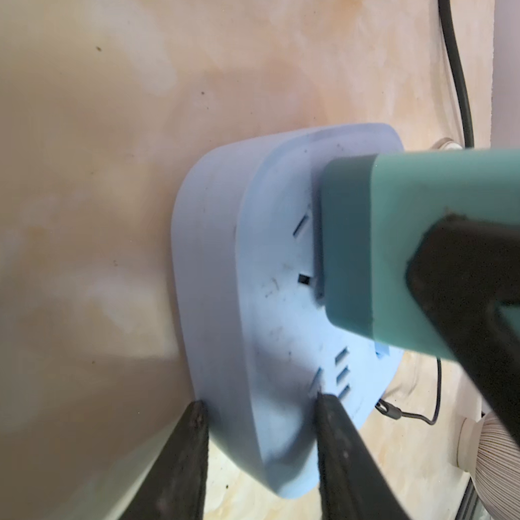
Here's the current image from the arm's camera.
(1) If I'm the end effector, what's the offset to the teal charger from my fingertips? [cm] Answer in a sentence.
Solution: My fingers reach the teal charger once I move 2.8 cm to the right, 6.2 cm up and 0.5 cm forward.
